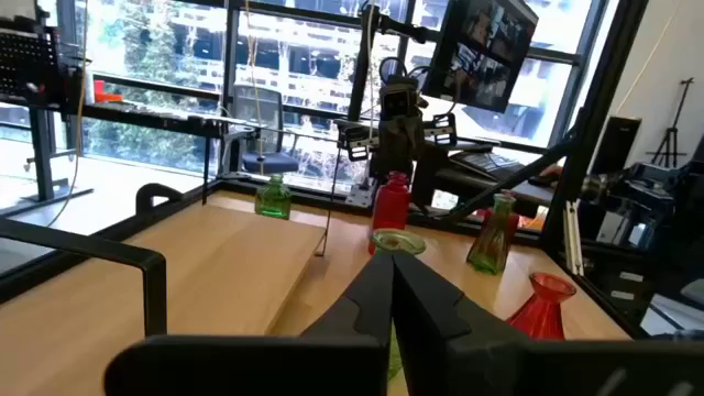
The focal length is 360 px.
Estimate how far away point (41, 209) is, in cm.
225.2
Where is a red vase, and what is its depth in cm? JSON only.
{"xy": [536, 319], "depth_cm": 35.3}
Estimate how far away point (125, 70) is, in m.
3.13
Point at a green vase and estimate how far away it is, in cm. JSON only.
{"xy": [272, 199], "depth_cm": 68.3}
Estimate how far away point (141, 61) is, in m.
3.10
